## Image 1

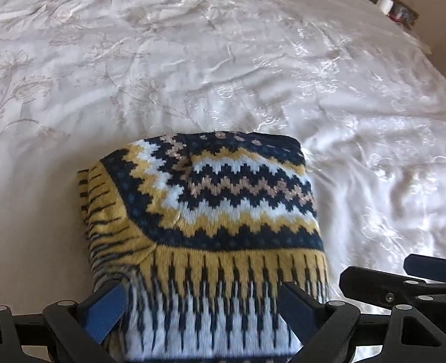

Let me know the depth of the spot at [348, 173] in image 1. 0.392 meters
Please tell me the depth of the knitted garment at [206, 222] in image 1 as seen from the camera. 0.249 meters
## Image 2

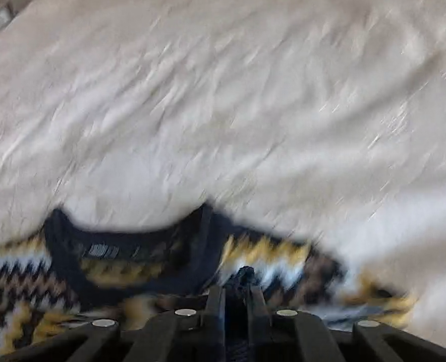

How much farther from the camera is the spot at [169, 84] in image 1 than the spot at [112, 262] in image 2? 0.094 meters
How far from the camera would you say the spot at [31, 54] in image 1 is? 0.361 meters
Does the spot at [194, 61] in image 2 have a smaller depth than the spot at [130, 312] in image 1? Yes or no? no
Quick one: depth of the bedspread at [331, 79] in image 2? 0.403 meters
